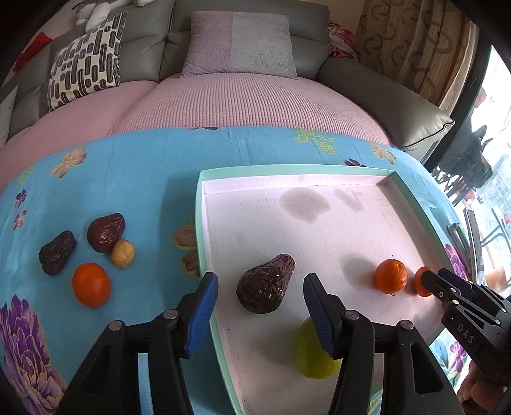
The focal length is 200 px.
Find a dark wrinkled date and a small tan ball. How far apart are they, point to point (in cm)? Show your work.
Dark wrinkled date: pixel (265, 287), depth ≈ 12.2 cm
Small tan ball: pixel (123, 254), depth ≈ 13.6 cm
Offset across the image ≈ 12.0 cm
Depth offset = 13.6 − 12.2 = 1.4 cm
Straight-line distance = √(offset across the image² + depth offset²) = √(12.0² + 1.4²) = 12.1 cm
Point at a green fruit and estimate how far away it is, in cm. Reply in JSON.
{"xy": [315, 354], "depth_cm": 9.8}
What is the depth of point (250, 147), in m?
0.26
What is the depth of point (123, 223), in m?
0.16
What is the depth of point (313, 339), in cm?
10.3
